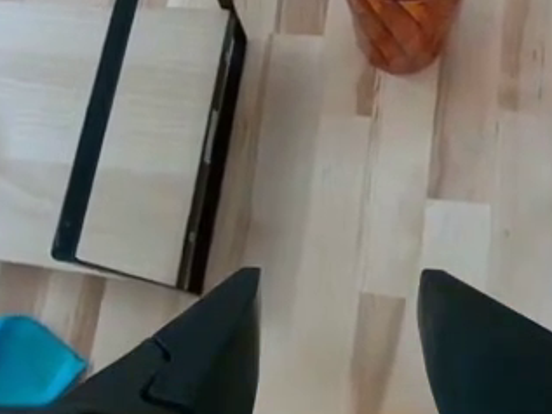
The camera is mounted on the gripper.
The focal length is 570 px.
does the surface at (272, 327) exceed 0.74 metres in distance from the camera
nope
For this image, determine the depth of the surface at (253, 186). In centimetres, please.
Roughly 41.6 centimetres.
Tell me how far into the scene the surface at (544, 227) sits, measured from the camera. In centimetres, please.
I'd estimate 37.5 centimetres.
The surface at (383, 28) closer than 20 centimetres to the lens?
nope
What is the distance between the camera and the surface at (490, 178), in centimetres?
I'd estimate 38.8 centimetres.
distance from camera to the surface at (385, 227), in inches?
Its depth is about 15.5 inches.
